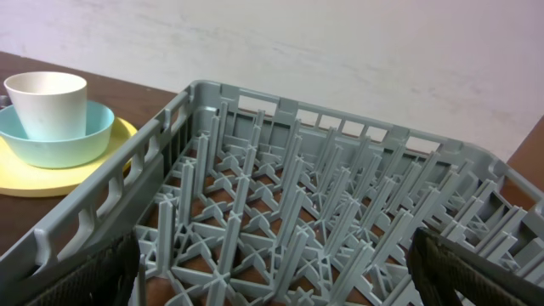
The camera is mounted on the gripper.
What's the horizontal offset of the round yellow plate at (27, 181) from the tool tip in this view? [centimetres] left: 26.6 centimetres
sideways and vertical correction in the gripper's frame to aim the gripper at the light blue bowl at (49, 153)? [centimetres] left: 24.4 centimetres, down: 5.5 centimetres
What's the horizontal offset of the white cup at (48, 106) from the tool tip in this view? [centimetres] left: 24.6 centimetres
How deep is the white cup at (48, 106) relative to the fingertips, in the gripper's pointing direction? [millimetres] 221 millimetres
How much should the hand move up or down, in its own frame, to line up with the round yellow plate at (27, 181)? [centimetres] down: 8.2 centimetres
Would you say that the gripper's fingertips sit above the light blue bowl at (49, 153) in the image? no
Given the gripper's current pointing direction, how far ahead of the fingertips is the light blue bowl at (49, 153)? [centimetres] 19.9 centimetres
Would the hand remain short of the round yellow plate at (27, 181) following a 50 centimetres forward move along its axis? no
